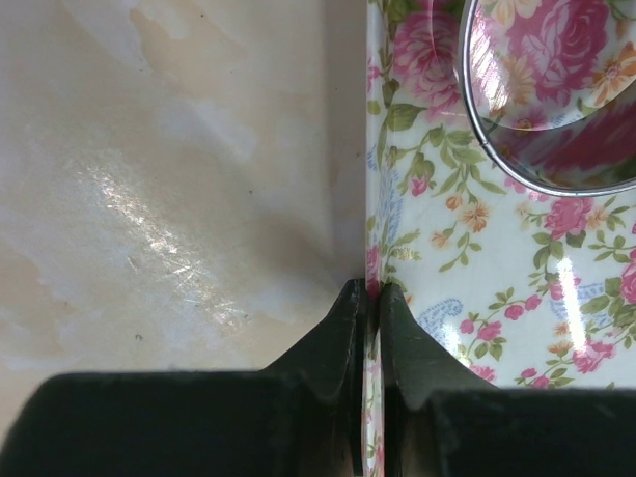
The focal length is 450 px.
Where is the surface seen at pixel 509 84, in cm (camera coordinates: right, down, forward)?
(5.3, -4.3, 11.8)

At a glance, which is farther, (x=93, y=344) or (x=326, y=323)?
(x=93, y=344)

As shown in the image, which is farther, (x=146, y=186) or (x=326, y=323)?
(x=146, y=186)

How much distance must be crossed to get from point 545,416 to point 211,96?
0.355 ft

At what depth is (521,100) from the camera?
0.12m

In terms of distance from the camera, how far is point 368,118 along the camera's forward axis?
0.12m

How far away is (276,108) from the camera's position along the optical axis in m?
0.12

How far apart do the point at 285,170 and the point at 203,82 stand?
0.03 m

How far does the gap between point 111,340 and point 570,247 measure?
0.15 m

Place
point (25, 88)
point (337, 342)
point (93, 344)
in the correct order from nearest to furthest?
point (337, 342) < point (25, 88) < point (93, 344)

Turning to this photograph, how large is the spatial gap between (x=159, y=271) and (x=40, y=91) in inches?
2.15

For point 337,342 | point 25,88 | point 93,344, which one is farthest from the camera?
point 93,344

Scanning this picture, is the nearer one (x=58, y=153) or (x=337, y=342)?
(x=337, y=342)

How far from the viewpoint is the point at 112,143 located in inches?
4.73

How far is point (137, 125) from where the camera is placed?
11.9 centimetres

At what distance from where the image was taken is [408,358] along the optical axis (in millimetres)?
83

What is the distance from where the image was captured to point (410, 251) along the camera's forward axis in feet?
0.47

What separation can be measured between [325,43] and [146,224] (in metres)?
0.07

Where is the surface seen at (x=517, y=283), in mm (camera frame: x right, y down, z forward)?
(71, 16, 153)

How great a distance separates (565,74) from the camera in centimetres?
11.8

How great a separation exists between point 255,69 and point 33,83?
0.167 ft

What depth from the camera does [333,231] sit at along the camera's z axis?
13.9cm

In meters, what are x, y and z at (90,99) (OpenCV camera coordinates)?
(-0.054, -0.034, 0.115)
